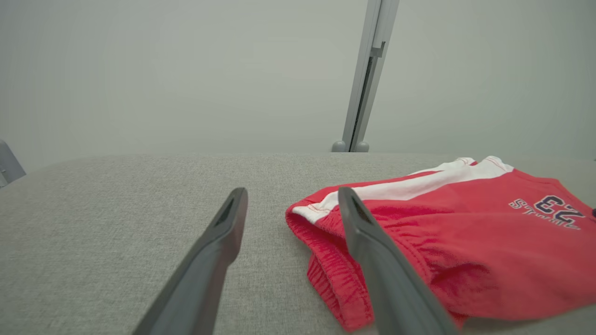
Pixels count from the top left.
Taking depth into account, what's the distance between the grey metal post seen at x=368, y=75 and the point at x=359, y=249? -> ~63.2 centimetres.
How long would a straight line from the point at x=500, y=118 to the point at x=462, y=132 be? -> ~12.4 centimetres.
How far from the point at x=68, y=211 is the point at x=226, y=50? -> ~46.7 centimetres.
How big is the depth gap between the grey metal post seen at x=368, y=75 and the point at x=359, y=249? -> ~53.1 centimetres.
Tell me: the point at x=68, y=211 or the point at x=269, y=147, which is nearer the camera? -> The point at x=68, y=211.
